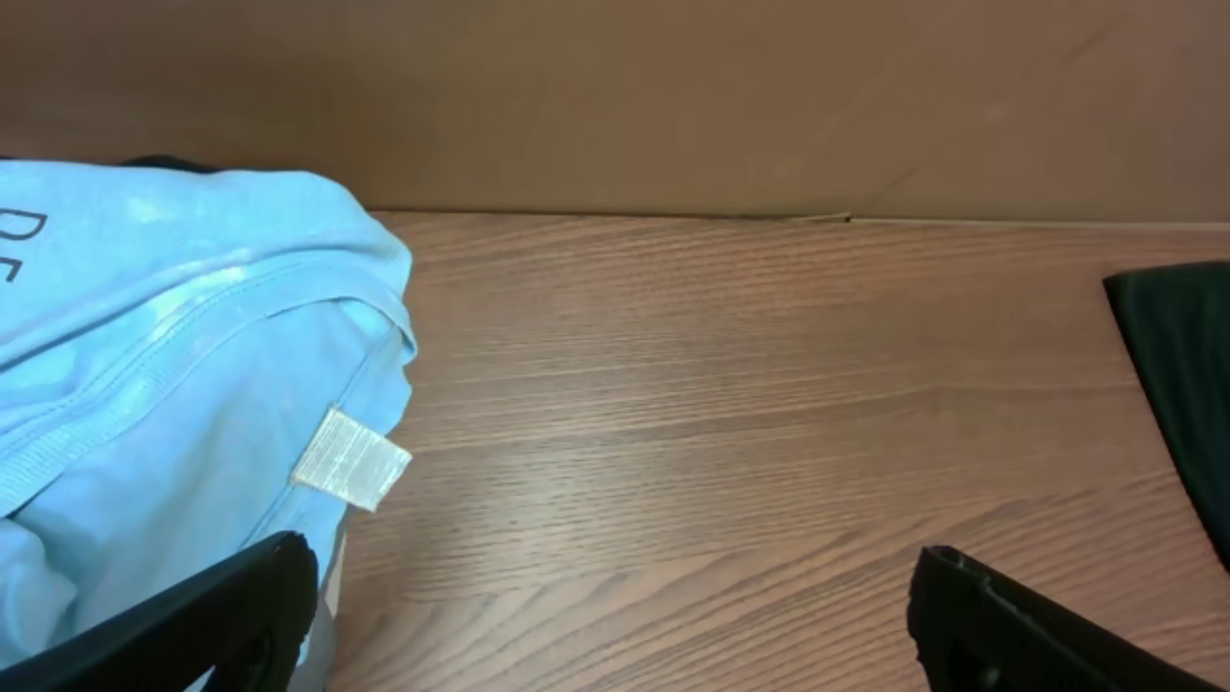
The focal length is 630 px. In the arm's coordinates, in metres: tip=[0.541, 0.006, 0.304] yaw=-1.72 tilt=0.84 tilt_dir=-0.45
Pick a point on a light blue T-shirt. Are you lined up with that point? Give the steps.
Light blue T-shirt: pixel (173, 385)
Where the gripper would land if lowered straight down: (448, 563)
Offset right in the picture ≈ -0.108 m
Offset up in the picture ≈ 0.055 m
Picture right, in the arm's axes = (cos(yaw), sin(yaw)) = (cos(-1.72), sin(-1.72)) = (-0.149, -0.989)
Picture up, in the arm's axes = (-sin(yaw), cos(yaw)) = (0.989, -0.149)
Move = offset right · picture right + offset up · picture up = -0.108 · (-0.149, -0.989) + 0.055 · (0.989, -0.149) = (0.070, 0.099) m
Target = tip + move = (0.541, 0.006) + (0.070, 0.099) = (0.611, 0.105) m
Distance to move = √(0.070² + 0.099²) = 0.121 m
Lined up (within 0.02 m)? 0.121 ≥ 0.02, so no
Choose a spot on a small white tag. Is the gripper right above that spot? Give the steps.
Small white tag: pixel (354, 462)
Where the gripper would land if lowered straight down: (448, 563)
Offset right in the picture ≈ -0.050 m
Offset up in the picture ≈ 0.035 m
Picture right, in the arm's axes = (cos(yaw), sin(yaw)) = (cos(-1.72), sin(-1.72)) = (-0.149, -0.989)
Picture up, in the arm's axes = (-sin(yaw), cos(yaw)) = (0.989, -0.149)
Move = offset right · picture right + offset up · picture up = -0.050 · (-0.149, -0.989) + 0.035 · (0.989, -0.149) = (0.042, 0.044) m
Target = tip + move = (0.541, 0.006) + (0.042, 0.044) = (0.583, 0.050) m
Distance to move = √(0.042² + 0.044²) = 0.061 m
Lined up (within 0.02 m)? 0.061 ≥ 0.02, so no
